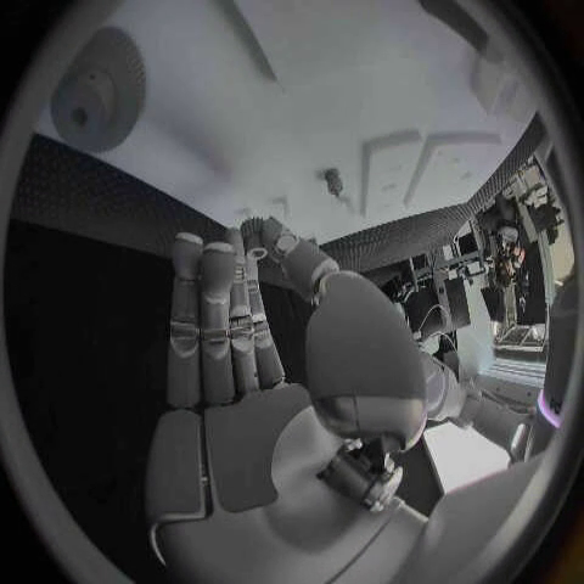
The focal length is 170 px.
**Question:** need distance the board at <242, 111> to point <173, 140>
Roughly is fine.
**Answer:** 2 inches

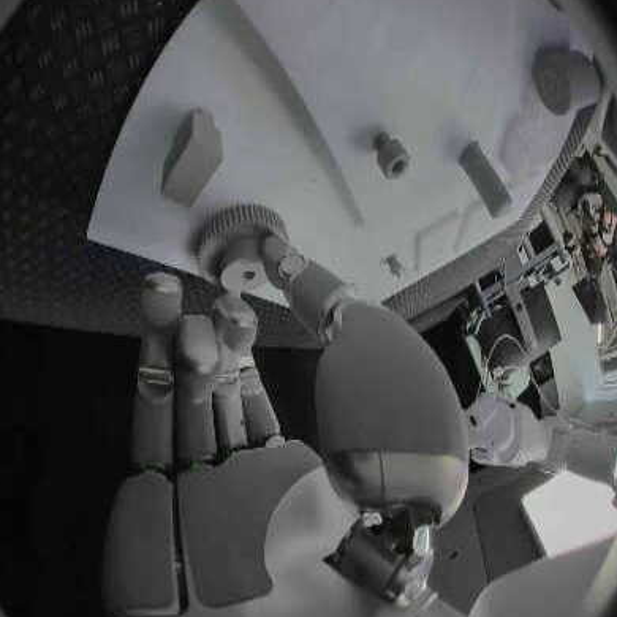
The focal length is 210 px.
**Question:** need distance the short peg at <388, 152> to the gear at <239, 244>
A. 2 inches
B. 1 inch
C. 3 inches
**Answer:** C

